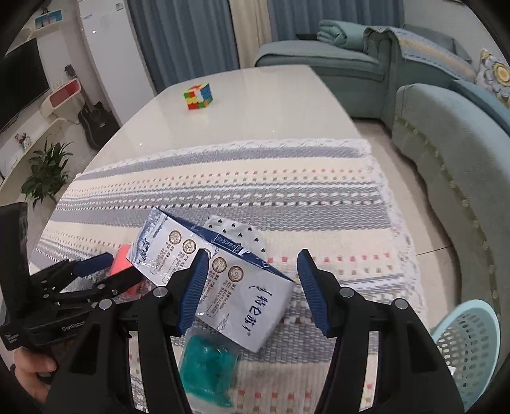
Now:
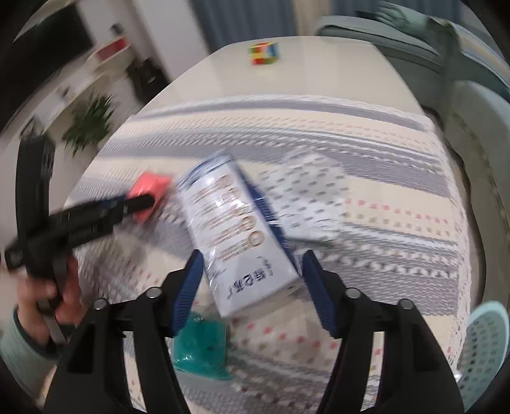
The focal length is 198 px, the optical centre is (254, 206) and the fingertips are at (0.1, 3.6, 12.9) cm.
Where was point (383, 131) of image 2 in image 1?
[312, 169]
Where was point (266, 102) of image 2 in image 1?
[193, 156]
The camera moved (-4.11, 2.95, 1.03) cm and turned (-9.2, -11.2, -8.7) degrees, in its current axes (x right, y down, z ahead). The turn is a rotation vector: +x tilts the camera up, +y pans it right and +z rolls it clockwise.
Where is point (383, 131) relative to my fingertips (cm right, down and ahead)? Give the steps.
Same point in image 1: (312, 169)
Lens distortion: too large to triangulate
Estimated depth ≈ 20.5 cm
Right of the camera ≈ 16.9 cm
Down from the camera ≈ -10.0 cm
Offset = (right, down, depth) - fingertips = (16.9, -10.0, 20.5) - (0.1, 3.6, 12.9) = (16.8, -13.6, 7.6) cm
Between the fingers? no
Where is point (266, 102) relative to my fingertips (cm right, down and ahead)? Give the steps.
Same point in image 1: (193, 156)
Lens distortion: too large to triangulate
Estimated depth ≈ 28.9 cm
Right of the camera ≈ 1.9 cm
Down from the camera ≈ -17.0 cm
Offset = (right, down, depth) - fingertips = (1.9, -17.0, 28.9) - (0.1, 3.6, 12.9) = (1.8, -20.6, 16.0) cm
Between the fingers? no
